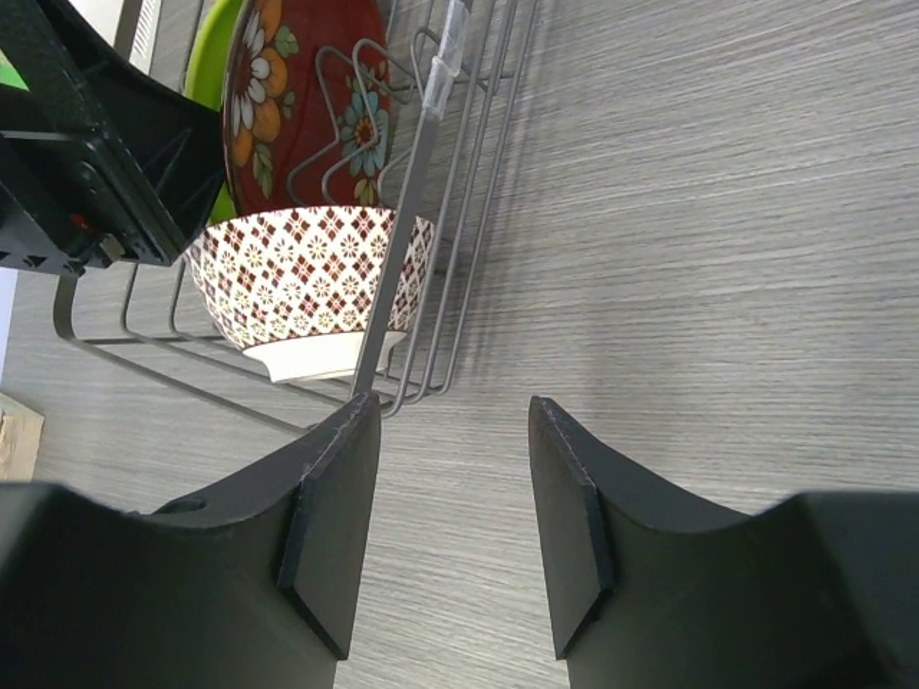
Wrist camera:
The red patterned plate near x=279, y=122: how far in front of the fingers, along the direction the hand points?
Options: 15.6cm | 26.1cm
15.6cm

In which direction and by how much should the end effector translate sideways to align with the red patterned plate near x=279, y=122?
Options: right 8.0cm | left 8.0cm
left 8.0cm

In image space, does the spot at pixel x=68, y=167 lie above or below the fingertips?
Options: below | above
above

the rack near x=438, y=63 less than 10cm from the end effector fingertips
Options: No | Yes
No

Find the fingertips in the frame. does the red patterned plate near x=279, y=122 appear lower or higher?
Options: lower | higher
higher

